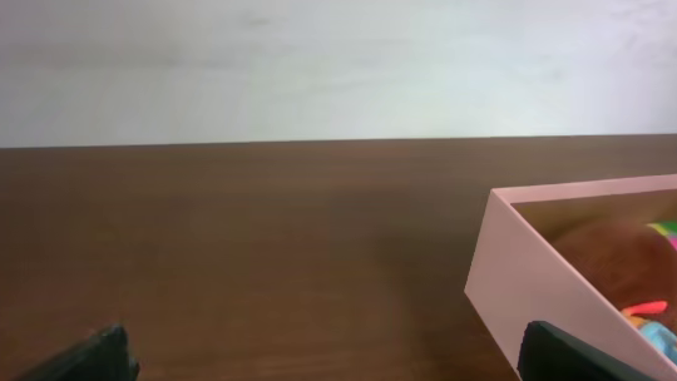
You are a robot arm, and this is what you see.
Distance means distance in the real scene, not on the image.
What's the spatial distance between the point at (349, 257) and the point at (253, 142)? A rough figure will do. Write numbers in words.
thirty centimetres
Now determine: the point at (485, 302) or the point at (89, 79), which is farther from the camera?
the point at (89, 79)
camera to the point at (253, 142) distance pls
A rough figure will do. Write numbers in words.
sixty-two centimetres
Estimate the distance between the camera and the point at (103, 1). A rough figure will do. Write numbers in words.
fifty-one centimetres
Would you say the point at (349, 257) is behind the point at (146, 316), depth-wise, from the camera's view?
yes
